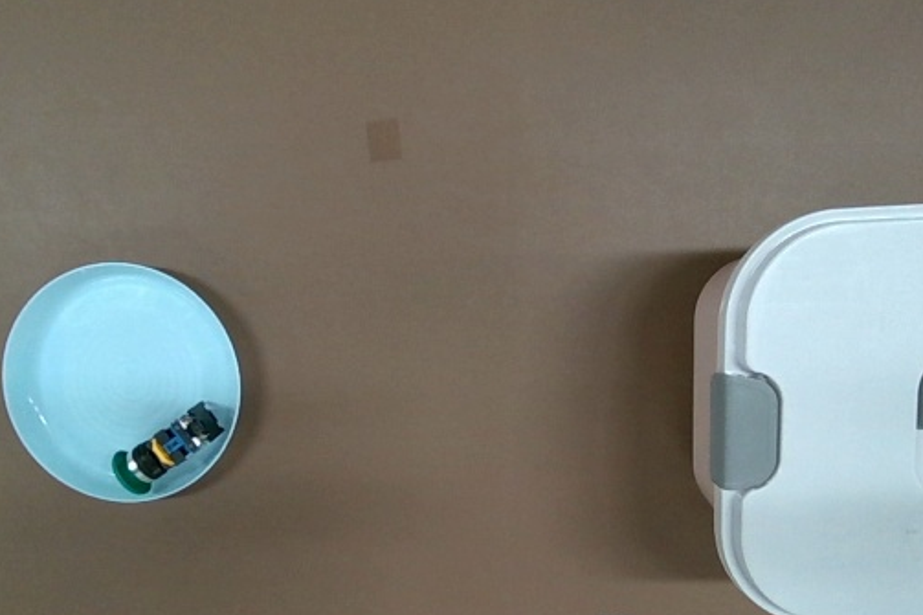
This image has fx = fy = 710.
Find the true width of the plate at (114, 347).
It measures about 19 cm.
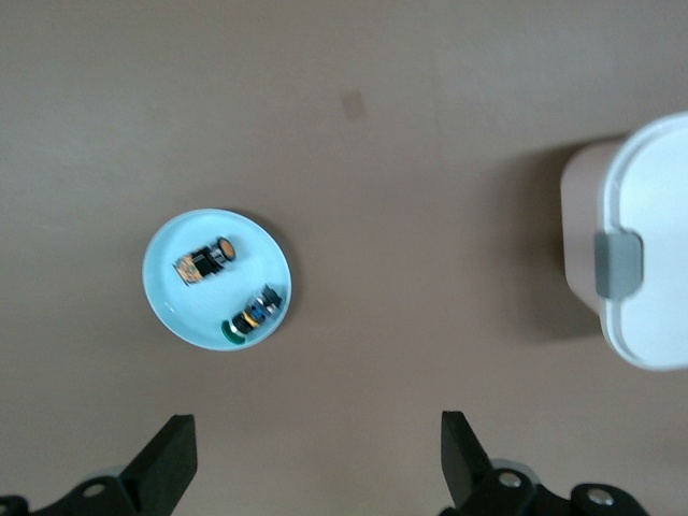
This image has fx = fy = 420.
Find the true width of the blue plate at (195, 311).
It measures about 19 cm.
